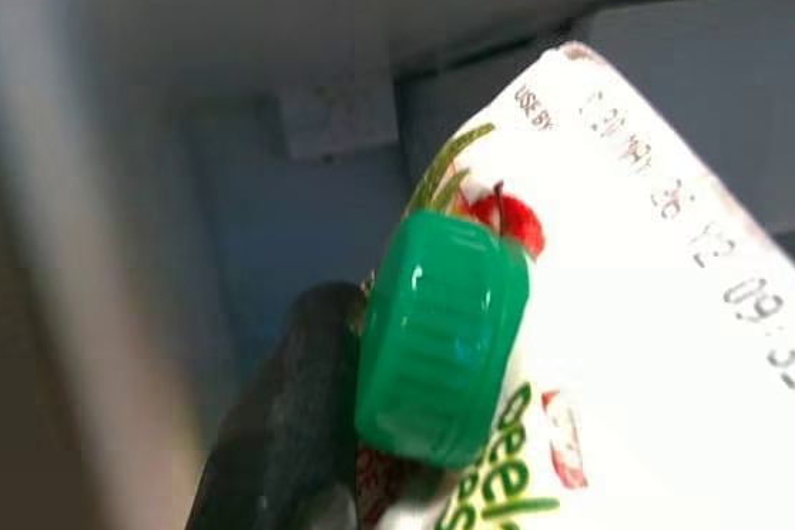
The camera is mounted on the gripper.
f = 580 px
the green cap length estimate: 2.7 cm
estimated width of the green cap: 1.7 cm
